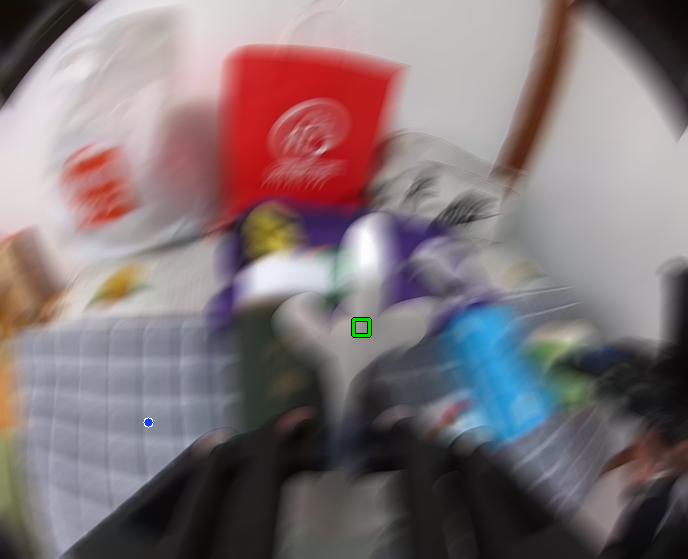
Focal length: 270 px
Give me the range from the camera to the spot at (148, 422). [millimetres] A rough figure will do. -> 177 millimeters.
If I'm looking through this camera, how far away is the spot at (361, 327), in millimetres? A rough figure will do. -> 107 millimeters.
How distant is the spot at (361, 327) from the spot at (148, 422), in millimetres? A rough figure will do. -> 223 millimeters.
